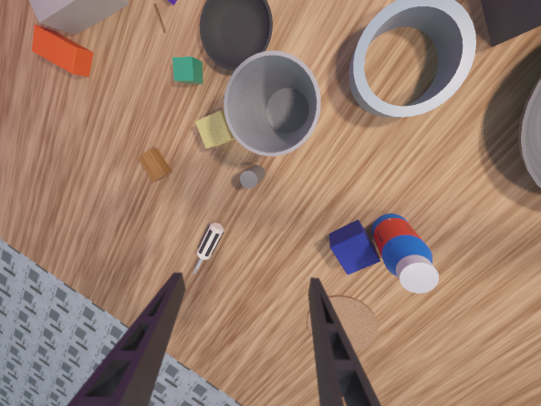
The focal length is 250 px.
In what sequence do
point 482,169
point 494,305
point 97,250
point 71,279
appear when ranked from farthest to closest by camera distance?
1. point 71,279
2. point 97,250
3. point 494,305
4. point 482,169

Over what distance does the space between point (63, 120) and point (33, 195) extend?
0.508 ft

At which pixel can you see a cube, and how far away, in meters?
(353, 247), 0.284 meters

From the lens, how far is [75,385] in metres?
1.925

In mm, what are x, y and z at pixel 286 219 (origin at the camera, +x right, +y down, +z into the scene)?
(22, 22, 335)

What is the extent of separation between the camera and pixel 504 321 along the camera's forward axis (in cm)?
31.7

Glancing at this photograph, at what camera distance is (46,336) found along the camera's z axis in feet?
5.932

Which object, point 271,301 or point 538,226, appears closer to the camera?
point 538,226

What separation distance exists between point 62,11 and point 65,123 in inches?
5.86

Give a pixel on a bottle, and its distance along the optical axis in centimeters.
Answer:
[404, 253], 23.0 centimeters

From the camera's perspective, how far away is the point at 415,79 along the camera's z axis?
25.8 cm

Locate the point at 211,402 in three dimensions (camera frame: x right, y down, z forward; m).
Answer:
(-0.388, 1.305, 1.650)

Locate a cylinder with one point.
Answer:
[252,176]

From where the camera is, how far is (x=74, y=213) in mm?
408

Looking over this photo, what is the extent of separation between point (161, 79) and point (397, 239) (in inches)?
12.92

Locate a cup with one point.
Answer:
[272,103]

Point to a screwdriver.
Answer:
(209, 243)

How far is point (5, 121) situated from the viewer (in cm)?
38.1

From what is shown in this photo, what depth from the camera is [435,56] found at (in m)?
0.249

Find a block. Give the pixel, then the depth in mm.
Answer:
(214, 130), 281 mm

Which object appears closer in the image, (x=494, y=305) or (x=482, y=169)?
(x=482, y=169)

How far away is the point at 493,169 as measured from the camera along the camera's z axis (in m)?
0.269

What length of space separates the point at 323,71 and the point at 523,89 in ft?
0.627
